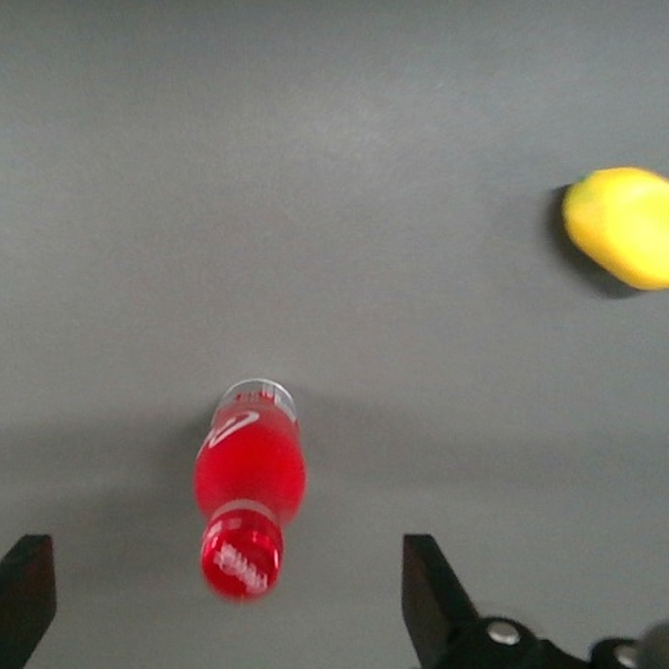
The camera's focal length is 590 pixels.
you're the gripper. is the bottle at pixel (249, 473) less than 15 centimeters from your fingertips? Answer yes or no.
Yes.

